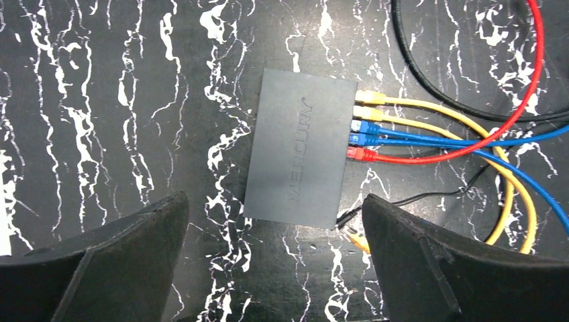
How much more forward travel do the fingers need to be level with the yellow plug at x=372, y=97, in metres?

0.170

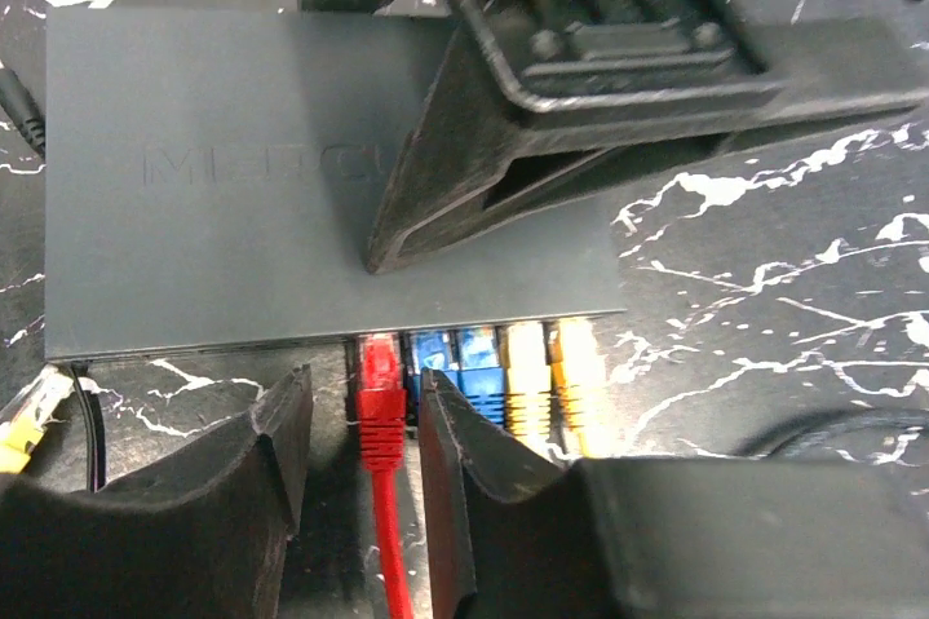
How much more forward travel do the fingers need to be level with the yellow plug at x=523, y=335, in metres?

0.020

